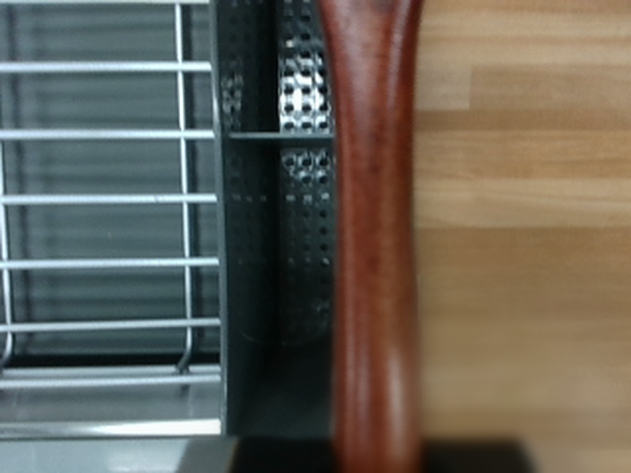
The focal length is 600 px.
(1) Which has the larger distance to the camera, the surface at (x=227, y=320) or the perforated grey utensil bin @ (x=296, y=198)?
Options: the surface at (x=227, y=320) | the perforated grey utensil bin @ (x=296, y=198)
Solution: the perforated grey utensil bin @ (x=296, y=198)
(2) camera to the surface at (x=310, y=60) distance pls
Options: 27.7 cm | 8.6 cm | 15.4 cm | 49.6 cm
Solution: 27.7 cm
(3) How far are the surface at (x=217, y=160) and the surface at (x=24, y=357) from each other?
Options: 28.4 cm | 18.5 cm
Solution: 18.5 cm
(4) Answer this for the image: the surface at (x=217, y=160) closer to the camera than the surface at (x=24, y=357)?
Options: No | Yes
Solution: Yes
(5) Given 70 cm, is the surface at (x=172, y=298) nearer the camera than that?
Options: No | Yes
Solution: Yes
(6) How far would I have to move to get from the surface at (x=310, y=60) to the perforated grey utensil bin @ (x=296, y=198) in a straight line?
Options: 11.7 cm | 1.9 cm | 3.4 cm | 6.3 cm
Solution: 6.3 cm
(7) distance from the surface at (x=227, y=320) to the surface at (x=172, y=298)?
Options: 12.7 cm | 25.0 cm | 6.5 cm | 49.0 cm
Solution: 12.7 cm
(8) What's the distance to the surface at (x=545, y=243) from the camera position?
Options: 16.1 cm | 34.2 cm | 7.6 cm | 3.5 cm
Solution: 34.2 cm
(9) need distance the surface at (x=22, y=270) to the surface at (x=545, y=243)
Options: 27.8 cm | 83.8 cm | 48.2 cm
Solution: 27.8 cm
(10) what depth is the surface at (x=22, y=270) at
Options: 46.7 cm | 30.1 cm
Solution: 30.1 cm
